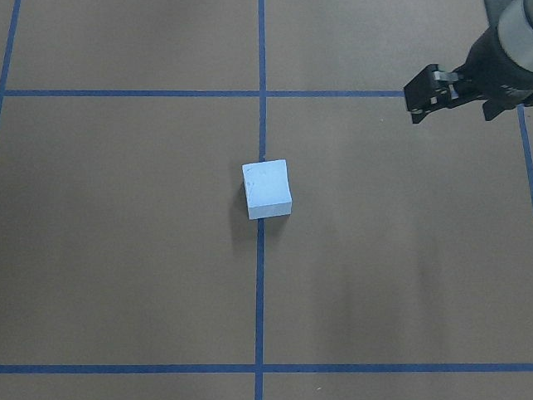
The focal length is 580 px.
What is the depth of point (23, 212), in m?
0.826
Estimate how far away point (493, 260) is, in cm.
81.3
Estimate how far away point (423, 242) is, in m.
0.821
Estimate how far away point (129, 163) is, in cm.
85.9
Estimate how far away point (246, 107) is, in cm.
89.1
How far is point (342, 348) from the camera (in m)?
0.766
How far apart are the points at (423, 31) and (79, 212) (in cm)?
60.4
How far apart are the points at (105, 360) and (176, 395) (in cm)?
10.4
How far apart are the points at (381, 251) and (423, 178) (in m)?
0.130
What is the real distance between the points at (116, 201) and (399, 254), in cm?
41.0
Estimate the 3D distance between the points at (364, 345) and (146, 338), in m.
0.289
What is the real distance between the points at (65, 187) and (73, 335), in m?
0.212
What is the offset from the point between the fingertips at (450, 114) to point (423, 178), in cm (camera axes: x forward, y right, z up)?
16.9, 1.2, -8.0
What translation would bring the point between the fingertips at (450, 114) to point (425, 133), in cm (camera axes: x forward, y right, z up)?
19.6, 2.1, -1.2
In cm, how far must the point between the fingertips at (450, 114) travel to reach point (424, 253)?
22.7
